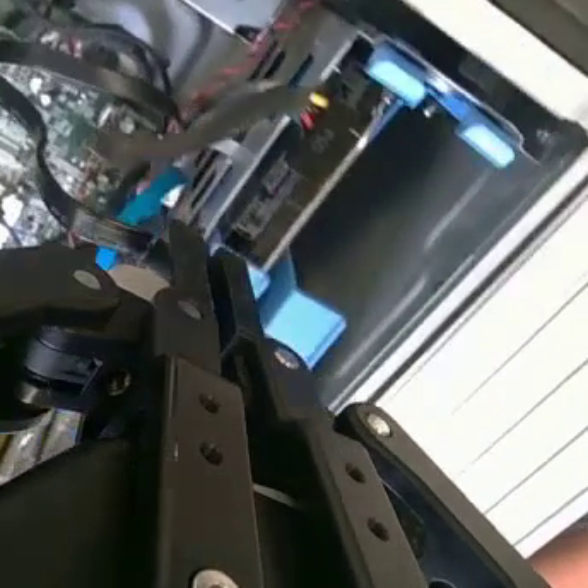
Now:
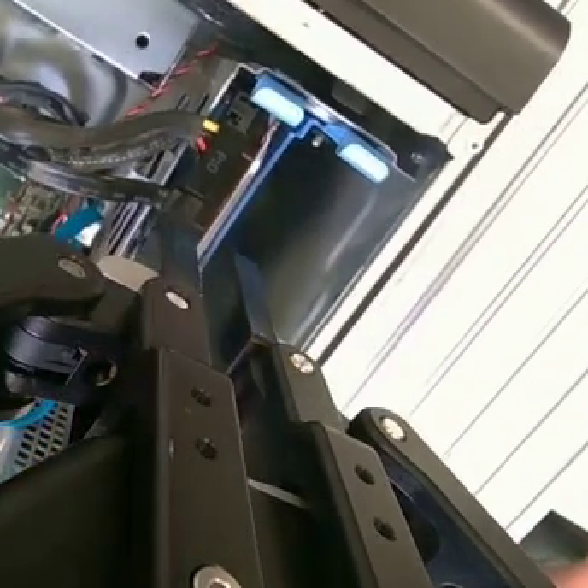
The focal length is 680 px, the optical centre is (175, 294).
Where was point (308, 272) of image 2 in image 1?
[405, 249]
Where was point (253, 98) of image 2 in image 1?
[369, 70]
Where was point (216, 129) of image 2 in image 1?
[324, 104]
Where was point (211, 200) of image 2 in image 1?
[312, 180]
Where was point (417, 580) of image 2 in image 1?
on the gripper
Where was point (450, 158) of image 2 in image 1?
out of view
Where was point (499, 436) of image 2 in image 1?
[580, 408]
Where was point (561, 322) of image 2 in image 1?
out of view
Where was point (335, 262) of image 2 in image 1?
[438, 242]
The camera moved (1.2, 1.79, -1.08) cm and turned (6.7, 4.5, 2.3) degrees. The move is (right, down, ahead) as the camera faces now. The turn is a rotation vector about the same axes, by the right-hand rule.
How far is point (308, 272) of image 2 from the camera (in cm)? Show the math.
Match in image 1: (405, 249)
Lens distortion: small
With the camera's turn undone = (405, 249) rotated by (-6.7, -4.5, -2.3) degrees = (346, 321)
Shift in y = 321 - 272 = 49 px
Pixels from centre = 321 - 294 = 27 px
Depth = (focal length * move down - pixels from centre * move ahead) / shift = (680 * 1.79 - 27 * (-1.08)) / 49 = (1217.2 - (-29.16)) / 49 = 1246.36 / 49 = 25.4 cm
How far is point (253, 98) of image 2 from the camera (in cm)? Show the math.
Match in image 1: (369, 70)
Lens distortion: small
With the camera's turn undone = (369, 70) rotated by (-6.7, -4.5, -2.3) degrees = (300, 152)
Shift in y = 152 - 98 = 54 px
Pixels from centre = 152 - 294 = -142 px
Depth = (focal length * move down - pixels from centre * move ahead) / shift = (680 * 1.79 - (-142) * (-1.08)) / 54 = (1217.2 - 153.36) / 54 = 1063.84 / 54 = 19.7 cm
